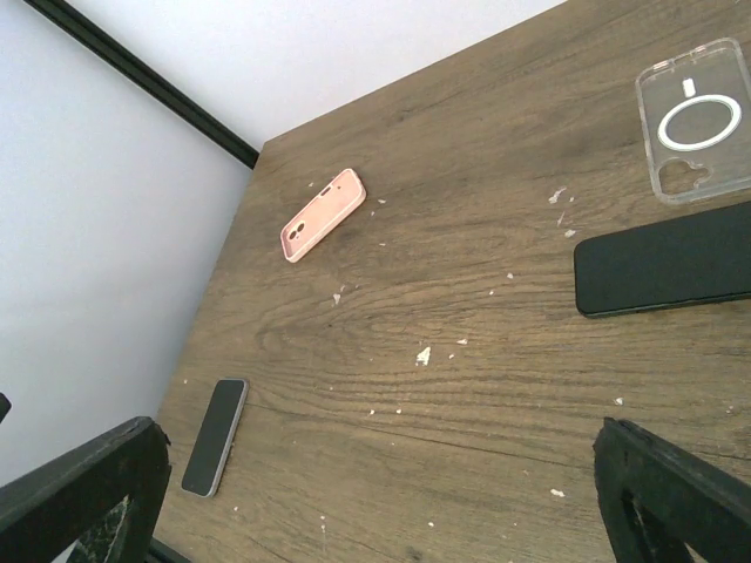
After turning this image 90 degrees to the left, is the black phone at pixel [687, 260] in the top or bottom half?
top
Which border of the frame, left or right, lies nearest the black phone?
right
